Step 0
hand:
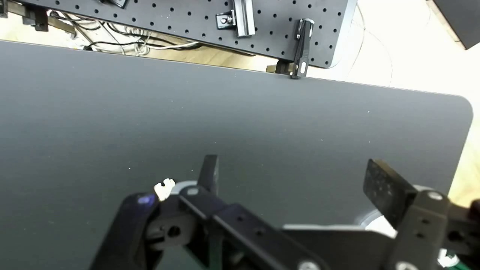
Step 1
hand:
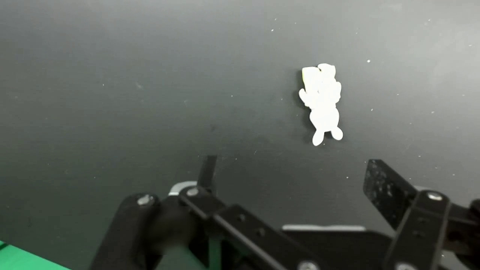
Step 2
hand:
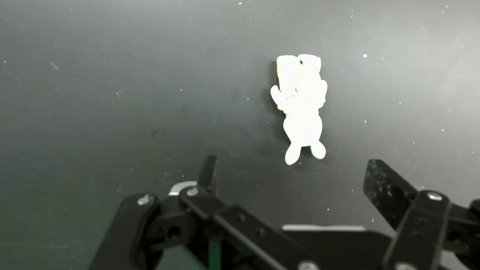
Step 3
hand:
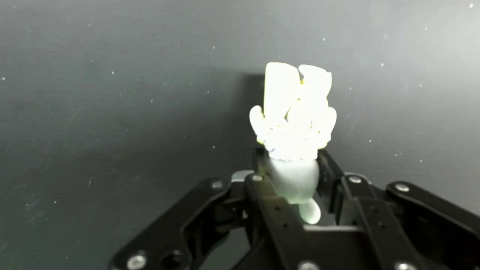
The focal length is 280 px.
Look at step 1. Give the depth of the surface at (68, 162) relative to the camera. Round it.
around 43 centimetres
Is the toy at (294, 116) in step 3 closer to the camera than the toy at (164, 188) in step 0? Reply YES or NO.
YES
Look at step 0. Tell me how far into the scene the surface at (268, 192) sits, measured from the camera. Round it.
around 59 centimetres
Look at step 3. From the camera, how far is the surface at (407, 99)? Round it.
around 21 centimetres
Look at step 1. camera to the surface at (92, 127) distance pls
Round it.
around 41 centimetres
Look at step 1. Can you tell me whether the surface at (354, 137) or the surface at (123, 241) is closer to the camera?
the surface at (123, 241)
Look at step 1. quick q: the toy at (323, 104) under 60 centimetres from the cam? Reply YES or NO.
YES
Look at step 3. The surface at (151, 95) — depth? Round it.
around 18 centimetres
